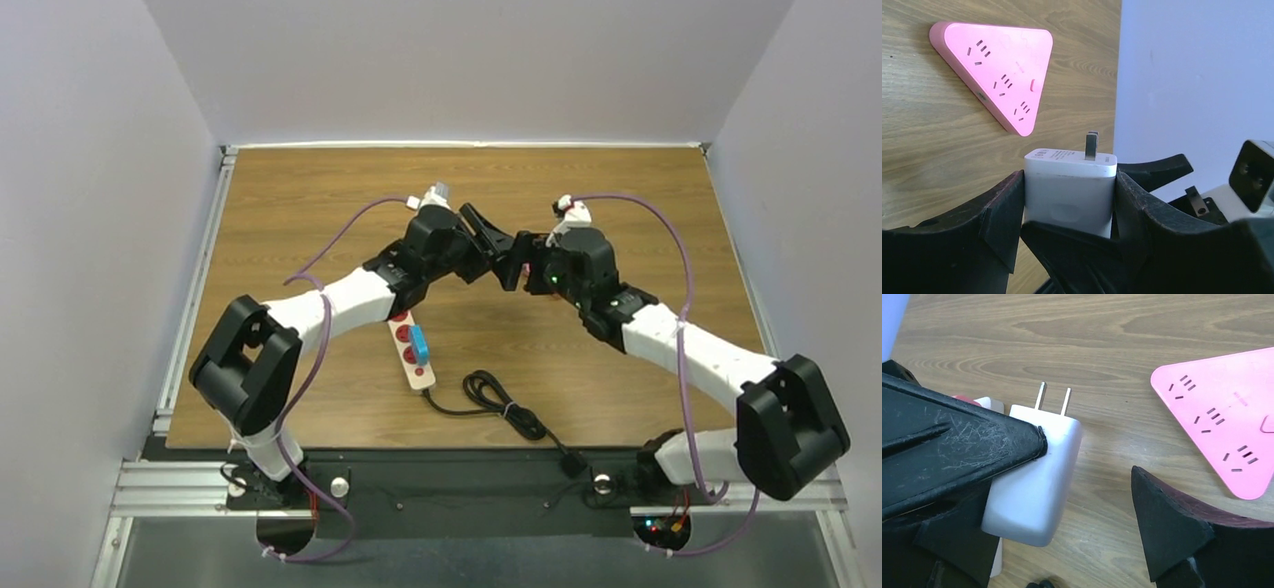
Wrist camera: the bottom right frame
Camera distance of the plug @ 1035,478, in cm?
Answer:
Roughly 10 centimetres from the viewpoint.
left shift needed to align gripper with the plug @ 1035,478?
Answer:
yes
